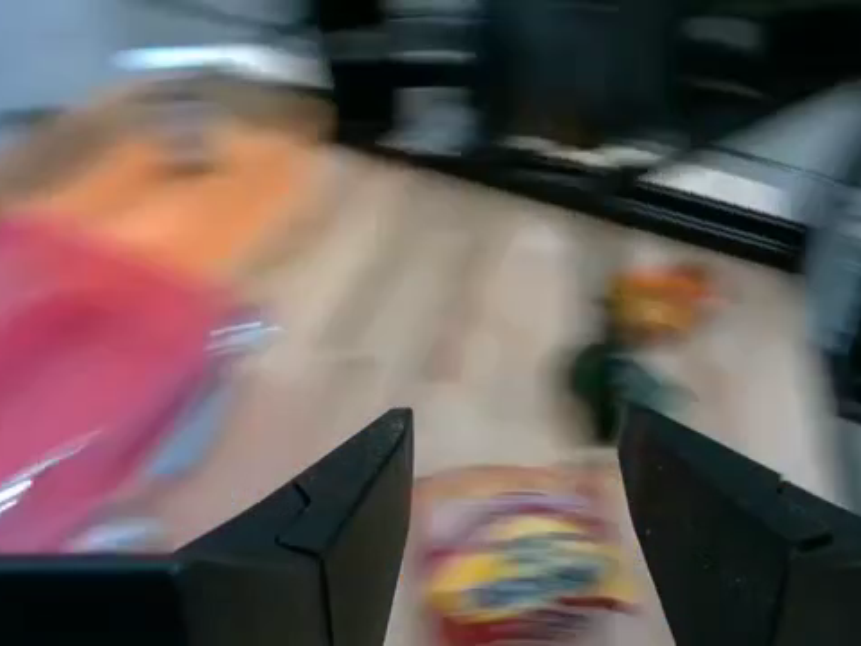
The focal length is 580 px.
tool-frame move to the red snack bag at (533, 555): Right: 2.6 centimetres, down: 17.0 centimetres, forward: 15.9 centimetres.
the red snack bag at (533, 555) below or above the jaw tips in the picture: Below.
